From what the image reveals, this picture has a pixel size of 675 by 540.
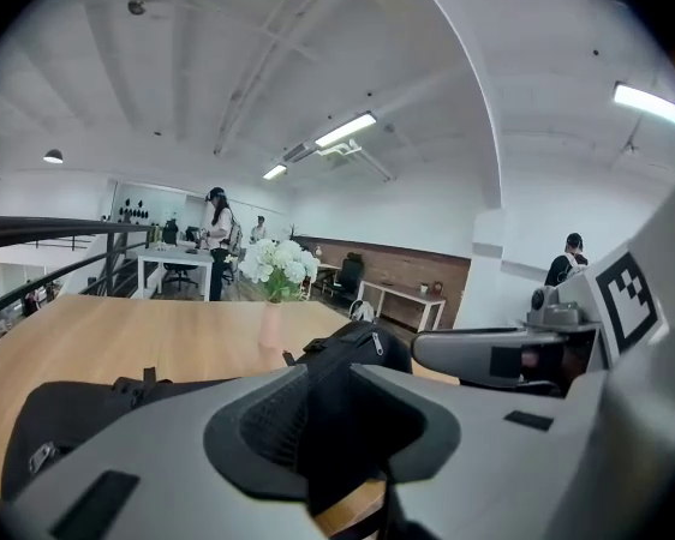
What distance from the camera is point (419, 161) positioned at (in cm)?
296.3

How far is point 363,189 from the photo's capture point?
3830 millimetres

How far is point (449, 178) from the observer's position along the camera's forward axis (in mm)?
2596

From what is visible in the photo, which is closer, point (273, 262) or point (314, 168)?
point (273, 262)

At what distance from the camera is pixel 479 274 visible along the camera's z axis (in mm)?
2128

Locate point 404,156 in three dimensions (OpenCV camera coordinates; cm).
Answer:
(126.5, -214.2, 303.1)

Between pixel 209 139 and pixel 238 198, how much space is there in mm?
1831

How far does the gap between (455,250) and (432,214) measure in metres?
0.716

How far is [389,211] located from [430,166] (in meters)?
1.126

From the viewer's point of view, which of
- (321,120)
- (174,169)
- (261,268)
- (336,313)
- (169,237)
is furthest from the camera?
(174,169)

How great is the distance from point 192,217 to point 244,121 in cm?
303.3

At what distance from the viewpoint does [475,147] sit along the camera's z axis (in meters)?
2.145

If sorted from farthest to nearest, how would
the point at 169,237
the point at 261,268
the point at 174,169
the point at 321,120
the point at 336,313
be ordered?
the point at 174,169
the point at 321,120
the point at 169,237
the point at 336,313
the point at 261,268

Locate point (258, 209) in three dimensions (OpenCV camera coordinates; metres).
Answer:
(-2.394, -1.889, 5.145)

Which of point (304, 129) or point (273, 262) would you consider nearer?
point (273, 262)

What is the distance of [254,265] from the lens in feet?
1.094

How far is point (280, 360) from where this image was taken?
1.313ft

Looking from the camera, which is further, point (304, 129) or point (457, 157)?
point (304, 129)

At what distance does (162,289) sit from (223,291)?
107.9 centimetres

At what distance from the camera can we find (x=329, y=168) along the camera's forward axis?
13.353ft

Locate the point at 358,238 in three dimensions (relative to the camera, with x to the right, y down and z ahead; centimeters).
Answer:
(45.1, -68.4, 384.2)

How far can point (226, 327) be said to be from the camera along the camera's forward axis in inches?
19.10

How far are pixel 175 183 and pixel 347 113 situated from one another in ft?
15.350
